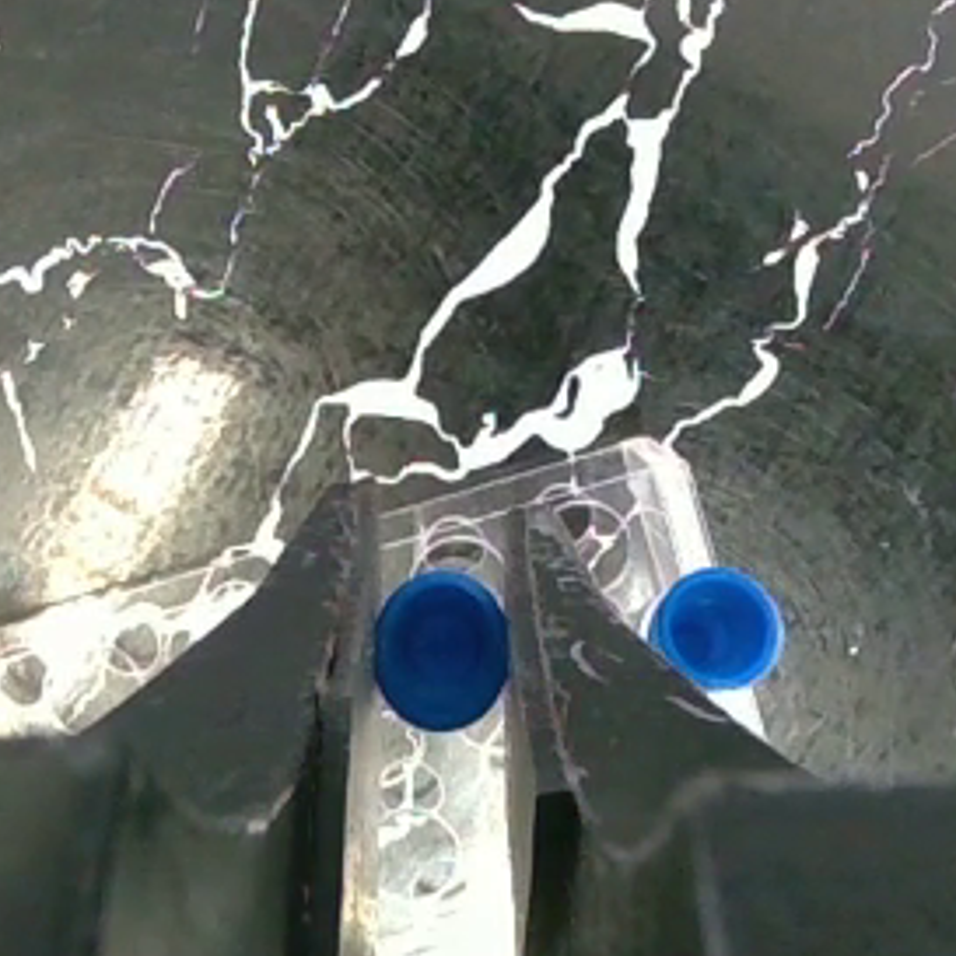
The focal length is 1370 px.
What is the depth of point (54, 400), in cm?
23.2
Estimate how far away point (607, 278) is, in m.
0.234
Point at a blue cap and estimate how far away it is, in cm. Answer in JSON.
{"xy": [442, 625], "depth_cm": 13.1}
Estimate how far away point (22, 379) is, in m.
0.232
